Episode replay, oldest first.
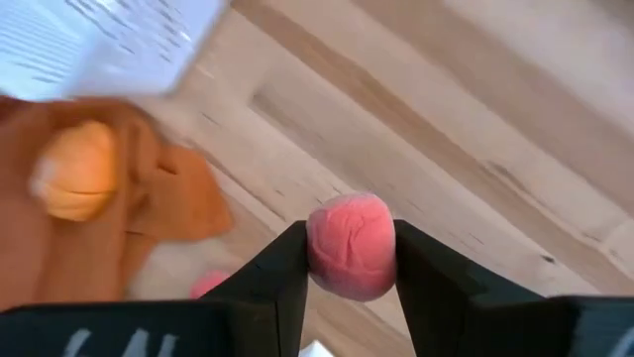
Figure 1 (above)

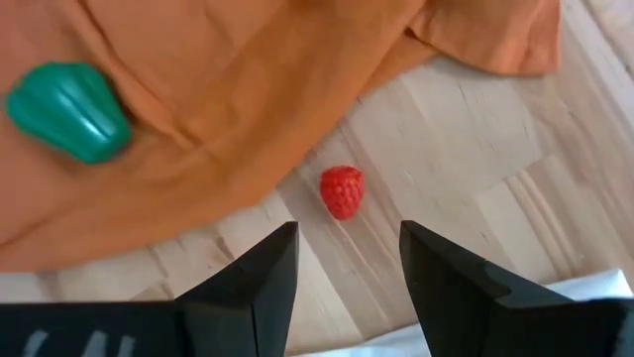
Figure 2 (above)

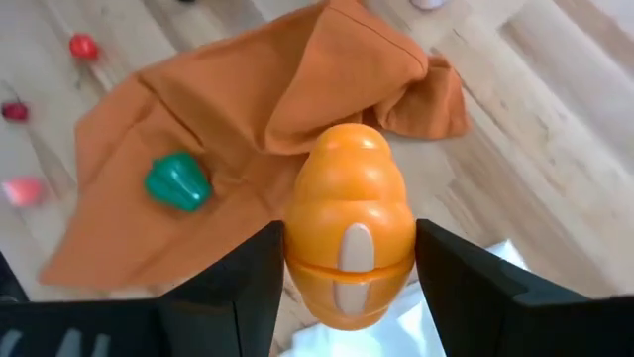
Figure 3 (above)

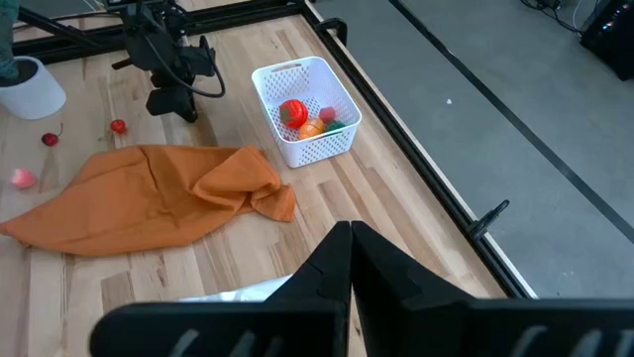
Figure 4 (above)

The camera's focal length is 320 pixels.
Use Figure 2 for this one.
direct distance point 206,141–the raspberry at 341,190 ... 0.083 m
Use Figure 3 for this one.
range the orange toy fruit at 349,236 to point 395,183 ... 0.023 m
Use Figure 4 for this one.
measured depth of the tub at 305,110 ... 0.602 m
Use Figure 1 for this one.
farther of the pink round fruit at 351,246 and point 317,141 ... Point 317,141
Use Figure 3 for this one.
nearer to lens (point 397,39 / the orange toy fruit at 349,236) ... The orange toy fruit at 349,236
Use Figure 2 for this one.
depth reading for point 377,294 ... 0.175 m
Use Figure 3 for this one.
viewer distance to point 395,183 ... 0.100 m
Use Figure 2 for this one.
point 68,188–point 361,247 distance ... 0.178 m
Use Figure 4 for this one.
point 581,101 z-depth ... 2.050 m
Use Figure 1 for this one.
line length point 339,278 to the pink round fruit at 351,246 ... 0.010 m
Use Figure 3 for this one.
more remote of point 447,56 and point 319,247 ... Point 447,56
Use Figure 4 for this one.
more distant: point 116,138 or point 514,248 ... Point 514,248
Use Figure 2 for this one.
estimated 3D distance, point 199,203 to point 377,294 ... 0.111 m
